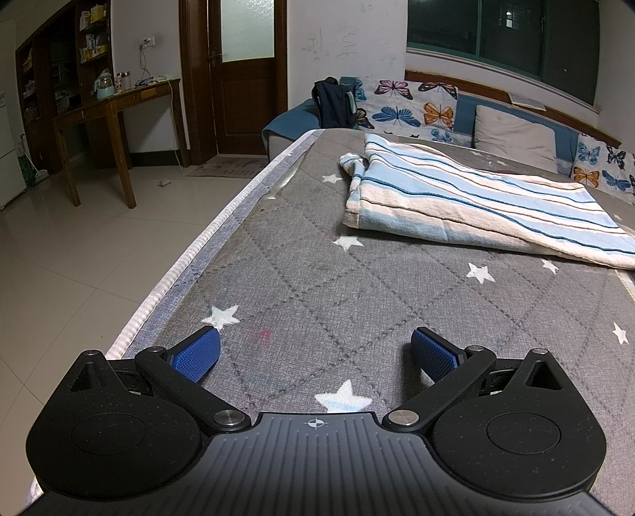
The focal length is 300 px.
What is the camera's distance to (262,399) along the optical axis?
0.14m

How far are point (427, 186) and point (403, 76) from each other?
1.86m

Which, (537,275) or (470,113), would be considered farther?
(470,113)

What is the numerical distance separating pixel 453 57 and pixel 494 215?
246.2 centimetres

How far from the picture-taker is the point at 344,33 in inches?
60.11

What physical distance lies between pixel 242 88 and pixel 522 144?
2120 mm

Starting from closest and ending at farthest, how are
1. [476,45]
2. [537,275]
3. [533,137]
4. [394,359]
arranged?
1. [394,359]
2. [537,275]
3. [533,137]
4. [476,45]

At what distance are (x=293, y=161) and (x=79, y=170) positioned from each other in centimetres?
370.9

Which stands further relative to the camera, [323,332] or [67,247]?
[67,247]

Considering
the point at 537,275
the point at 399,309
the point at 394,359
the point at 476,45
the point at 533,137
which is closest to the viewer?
the point at 394,359

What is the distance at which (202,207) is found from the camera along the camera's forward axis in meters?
1.74

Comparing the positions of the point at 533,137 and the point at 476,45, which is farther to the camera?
the point at 476,45

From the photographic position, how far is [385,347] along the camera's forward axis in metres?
0.16

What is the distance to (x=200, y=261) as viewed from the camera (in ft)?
0.70

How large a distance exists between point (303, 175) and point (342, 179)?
4.7 centimetres

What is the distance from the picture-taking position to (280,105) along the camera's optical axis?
1900 millimetres

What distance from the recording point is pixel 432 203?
23.8 cm

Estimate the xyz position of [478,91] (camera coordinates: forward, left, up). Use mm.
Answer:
(1569, -1113, 1168)

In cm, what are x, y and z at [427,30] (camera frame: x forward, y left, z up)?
(180.8, -93.9, 196.2)

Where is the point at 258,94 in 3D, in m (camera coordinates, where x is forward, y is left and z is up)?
(2.085, 0.471, 1.347)

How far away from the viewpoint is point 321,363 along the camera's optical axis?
153 mm

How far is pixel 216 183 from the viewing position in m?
2.01

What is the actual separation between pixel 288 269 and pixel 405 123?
1.58 metres
